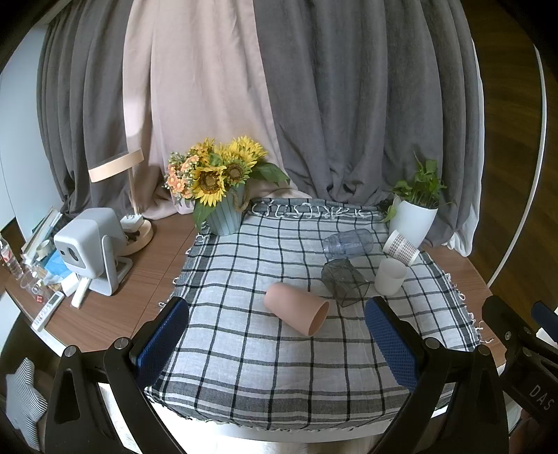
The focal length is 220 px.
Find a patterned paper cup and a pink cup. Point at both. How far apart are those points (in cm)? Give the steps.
Patterned paper cup: pixel (398, 248), depth ≈ 50.1 cm
Pink cup: pixel (301, 309), depth ≈ 33.9 cm
Difference in the image plane ≈ 29.4 cm
Depth difference = 50.1 - 33.9 = 16.2 cm
Total distance = √(difference in the image plane² + depth difference²) = √(29.4² + 16.2²) = 33.6 cm
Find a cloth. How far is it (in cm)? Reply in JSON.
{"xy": [239, 366], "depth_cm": 30.9}
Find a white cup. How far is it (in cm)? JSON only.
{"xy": [390, 276], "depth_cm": 39.7}
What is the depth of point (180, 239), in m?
0.620
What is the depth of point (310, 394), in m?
0.266
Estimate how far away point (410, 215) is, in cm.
49.2
